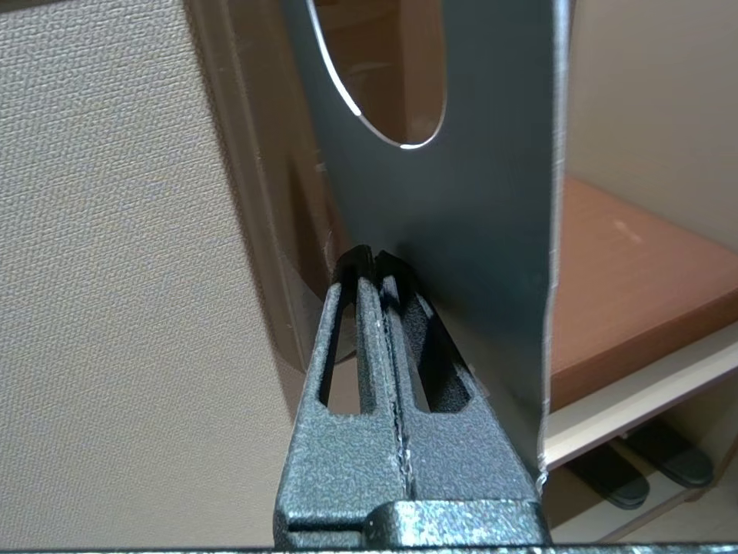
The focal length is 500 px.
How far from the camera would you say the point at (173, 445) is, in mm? 209 mm.
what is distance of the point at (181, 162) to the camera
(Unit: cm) 15.6 cm.
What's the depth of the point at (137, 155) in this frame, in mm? 149 mm.
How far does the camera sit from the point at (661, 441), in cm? 98.5 cm.
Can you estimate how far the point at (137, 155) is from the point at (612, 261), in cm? 76.8 cm.
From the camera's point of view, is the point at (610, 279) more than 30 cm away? Yes.
